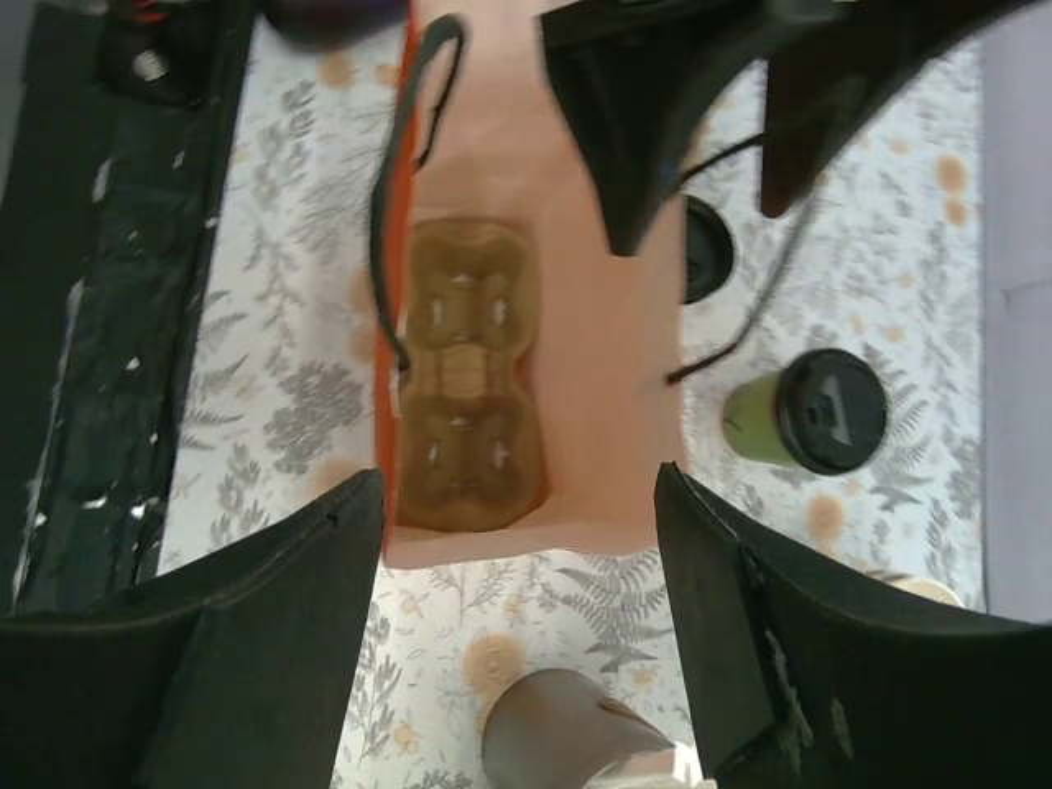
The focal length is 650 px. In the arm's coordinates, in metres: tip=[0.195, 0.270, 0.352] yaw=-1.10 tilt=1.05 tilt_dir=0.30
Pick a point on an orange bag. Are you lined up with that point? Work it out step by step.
Orange bag: pixel (498, 160)
Going straight down, the gripper lands at: (394, 497)
Gap right in the picture ≈ 0.054 m
Gap up in the picture ≈ 0.224 m
Picture right, in the arm's axes = (cos(yaw), sin(yaw)) = (cos(-1.10), sin(-1.10)) = (0.454, -0.891)
Picture up, in the arm's axes = (-sin(yaw), cos(yaw)) = (0.891, 0.454)
Move = gap right · picture right + gap up · picture up = 0.054 · (0.454, -0.891) + 0.224 · (0.891, 0.454) = (0.224, 0.054) m
New position = tip + move = (0.195, 0.270) + (0.224, 0.054) = (0.419, 0.324) m
Length of the move = √(0.224² + 0.054²) = 0.230 m
Lined up (within 0.02 m)? 0.230 ≥ 0.02, so no
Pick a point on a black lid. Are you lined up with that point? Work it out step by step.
Black lid: pixel (830, 406)
Going straight down, the gripper lands at: (394, 497)
Gap right in the picture ≈ 0.283 m
Gap up in the picture ≈ 0.060 m
Picture right, in the arm's axes = (cos(yaw), sin(yaw)) = (cos(-1.10), sin(-1.10)) = (0.454, -0.891)
Picture up, in the arm's axes = (-sin(yaw), cos(yaw)) = (0.891, 0.454)
Move = gap right · picture right + gap up · picture up = 0.283 · (0.454, -0.891) + 0.060 · (0.891, 0.454) = (0.182, -0.225) m
New position = tip + move = (0.195, 0.270) + (0.182, -0.225) = (0.377, 0.045) m
Length of the move = √(0.182² + (-0.225)²) = 0.289 m
Lined up (within 0.02 m)? 0.289 ≥ 0.02, so no
